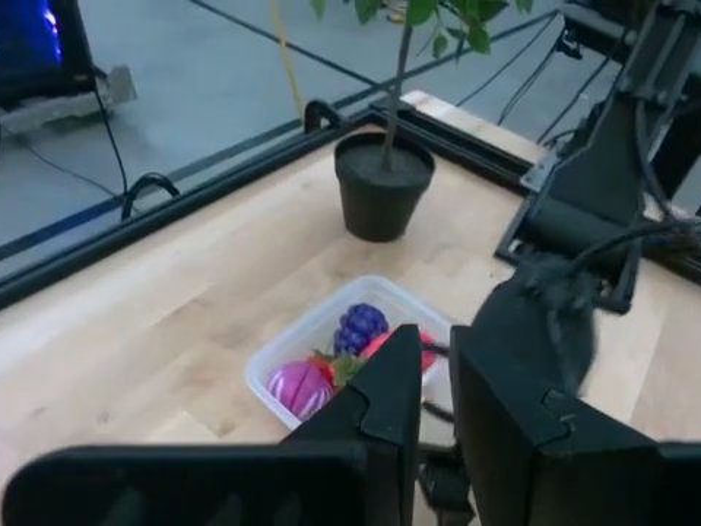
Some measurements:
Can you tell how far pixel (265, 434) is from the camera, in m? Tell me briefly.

Close to 0.41 meters.

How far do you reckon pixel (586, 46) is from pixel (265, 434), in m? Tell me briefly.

Around 1.13 meters.

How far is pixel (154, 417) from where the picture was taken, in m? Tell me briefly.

It's 0.41 meters away.

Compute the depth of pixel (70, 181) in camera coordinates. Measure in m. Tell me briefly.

Pixel (70, 181) sits about 2.03 meters away.

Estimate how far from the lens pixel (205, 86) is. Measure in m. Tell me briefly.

About 2.77 meters.

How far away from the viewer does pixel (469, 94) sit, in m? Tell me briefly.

It's 3.00 meters away.

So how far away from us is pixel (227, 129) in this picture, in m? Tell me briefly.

About 2.47 meters from the camera.

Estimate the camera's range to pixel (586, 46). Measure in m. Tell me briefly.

Approximately 1.07 meters.

